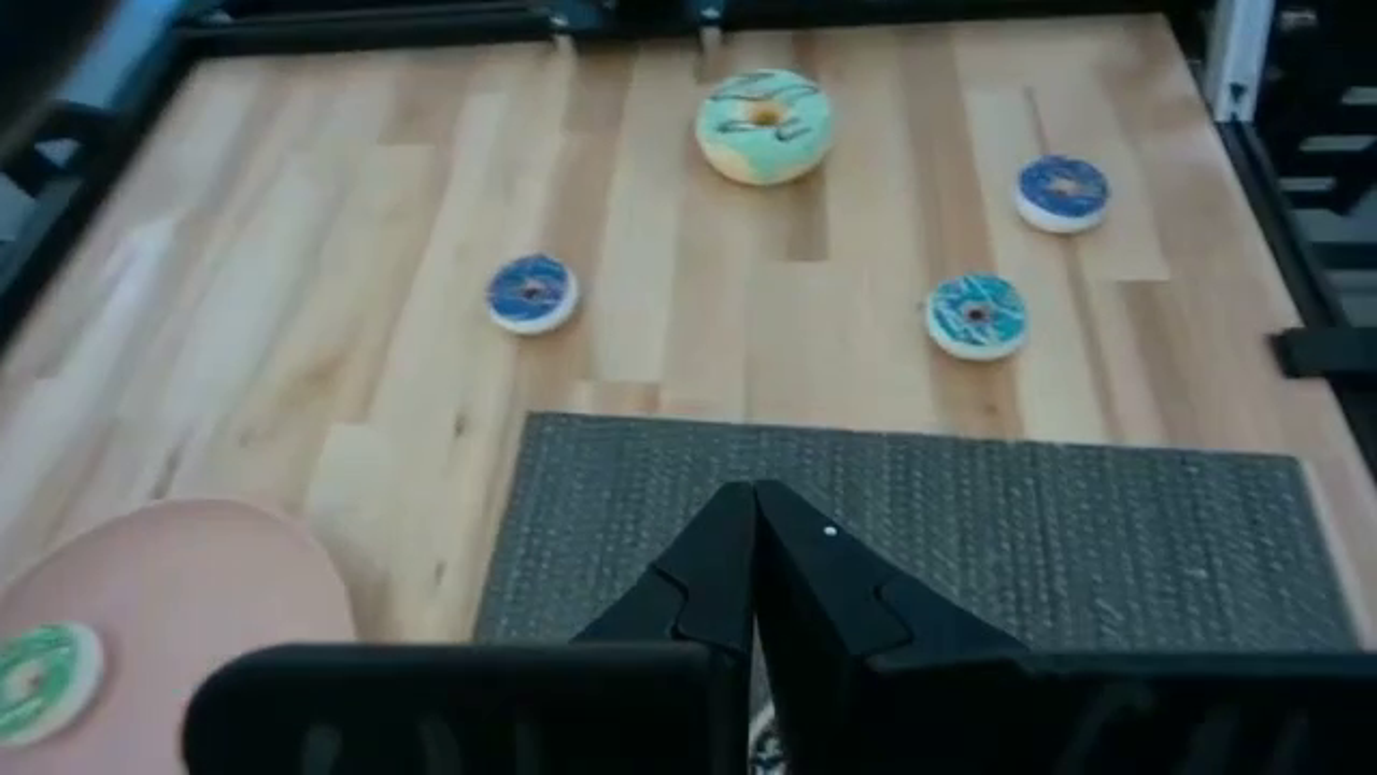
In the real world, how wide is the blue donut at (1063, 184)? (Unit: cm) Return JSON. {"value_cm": 4.7}
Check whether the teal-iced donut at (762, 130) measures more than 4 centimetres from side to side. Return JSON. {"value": true}
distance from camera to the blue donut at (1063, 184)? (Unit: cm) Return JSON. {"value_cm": 38.1}
